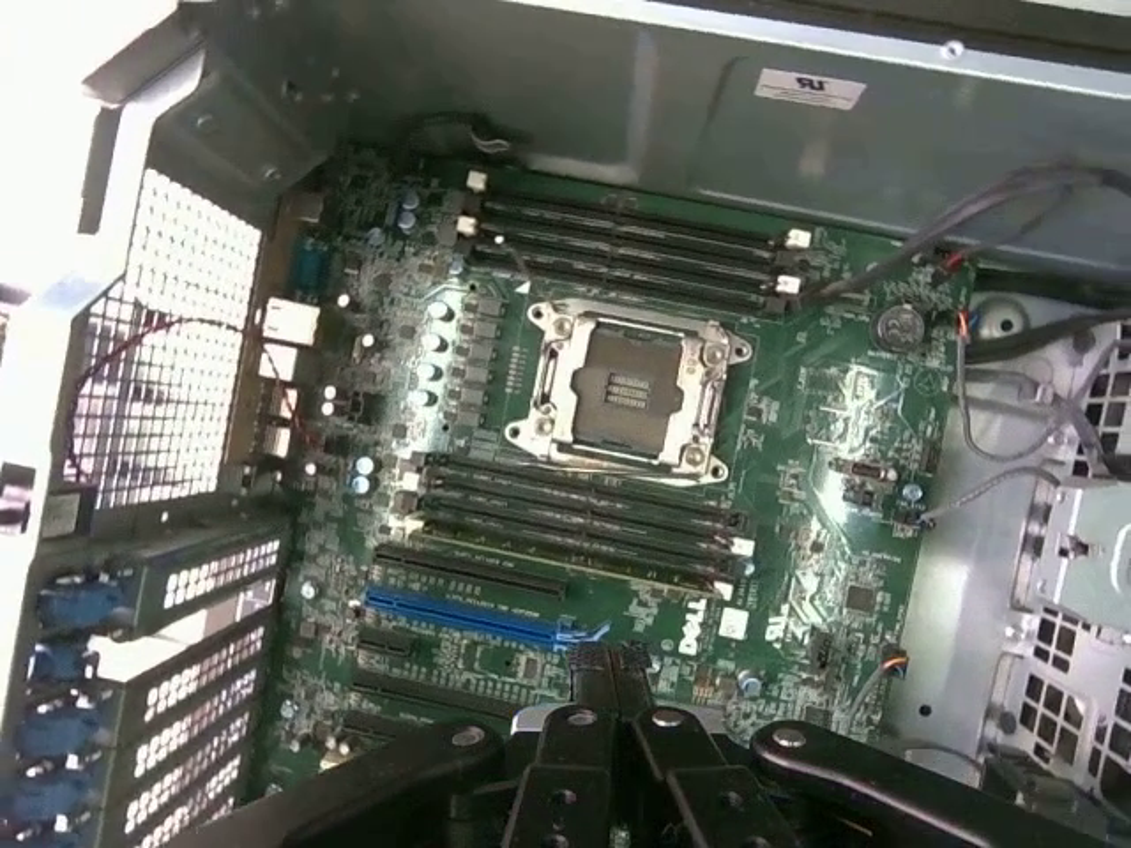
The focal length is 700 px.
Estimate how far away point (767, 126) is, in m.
0.242
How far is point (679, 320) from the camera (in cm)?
31.8
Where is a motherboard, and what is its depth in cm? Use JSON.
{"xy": [587, 428], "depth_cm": 32.1}
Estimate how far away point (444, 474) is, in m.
0.323
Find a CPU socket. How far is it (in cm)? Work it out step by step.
Pixel: (626, 398)
Endpoints: (538, 376), (718, 408)
Size in the image = sqrt((718 - 538)**2 + (408 - 376)**2) = 183 px
Physical size ~ 8.3 cm
Depth = focal length * physical size / size in the image = 700 * 8.3 / 183 = 31.7 cm
